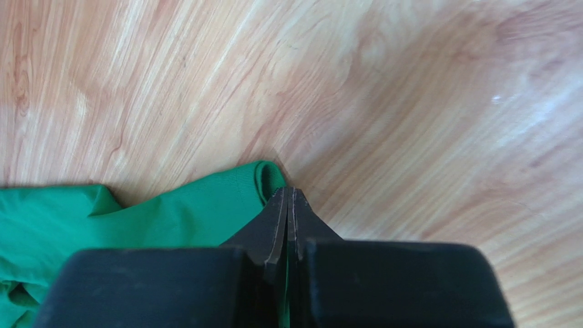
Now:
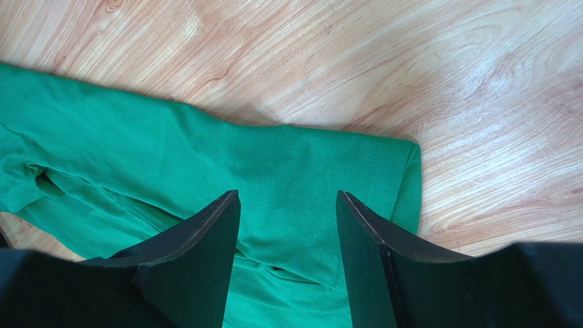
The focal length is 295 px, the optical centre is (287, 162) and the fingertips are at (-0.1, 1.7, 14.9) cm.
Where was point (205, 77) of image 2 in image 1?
[107, 150]
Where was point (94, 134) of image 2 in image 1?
[45, 235]
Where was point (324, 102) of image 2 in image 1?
[208, 141]
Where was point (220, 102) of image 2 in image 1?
[127, 171]
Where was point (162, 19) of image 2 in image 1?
[60, 106]
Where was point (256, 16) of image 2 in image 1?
[123, 74]
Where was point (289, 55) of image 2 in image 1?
[162, 102]
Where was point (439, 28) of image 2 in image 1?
[282, 16]
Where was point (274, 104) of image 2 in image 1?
[169, 159]
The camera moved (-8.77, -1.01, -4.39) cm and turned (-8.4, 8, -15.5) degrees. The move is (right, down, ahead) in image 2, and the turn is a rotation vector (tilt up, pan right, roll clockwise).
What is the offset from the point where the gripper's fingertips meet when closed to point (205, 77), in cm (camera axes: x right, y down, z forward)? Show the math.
Match in image 1: (107, 150)
Lens distortion: small
With the camera's turn undone = (107, 150) rotated by (8.4, -8, 15.5) degrees = (56, 42)
Disparity in x = 56 - 205 = -149 px
Pixels from centre = 56 - 287 = -231 px
Depth = (focal length · move right - pixels from centre · move ahead) / disparity = (295 · (-8.77) - (-231) · (-4.39)) / (-149) = (-2587.15 - 1014.09) / (-149) = -3601.24 / (-149) = 24.2 cm
Right of the camera = (x - centre x) · depth / focal length = (205 - 287) · 24.2 / 295 = -6.7 cm
Down from the camera = (y - centre y) · depth / focal length = (77 - 162) · 24.2 / 295 = -7.0 cm
Offset = (right, down, depth) - fingertips = (-6.7, -7.0, 24.2) - (-0.1, 1.7, 14.9) = (-6.6, -8.7, 9.3) cm
If I closed now, would that point be between the fingertips? no
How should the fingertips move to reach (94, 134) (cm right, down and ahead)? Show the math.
Match in image 1: (45, 235)
Lens distortion: small
With the camera's turn undone = (45, 235) rotated by (8.4, -8, 15.5) degrees = (-37, 116)
Disparity in x = -37 - 94 = -131 px
Pixels from centre = -37 - 287 = -324 px
Depth = (focal length · move right - pixels from centre · move ahead) / disparity = (295 · (-8.77) - (-324) · (-4.39)) / (-131) = (-2587.15 - 1422.36) / (-131) = -4009.51 / (-131) = 30.6 cm
Right of the camera ≈ -20.3 cm
Down from the camera ≈ -3.0 cm
Offset = (right, down, depth) - fingertips = (-20.3, -3.0, 30.6) - (-0.1, 1.7, 14.9) = (-20.2, -4.7, 15.7) cm
If I closed now, would that point be between the fingertips? no
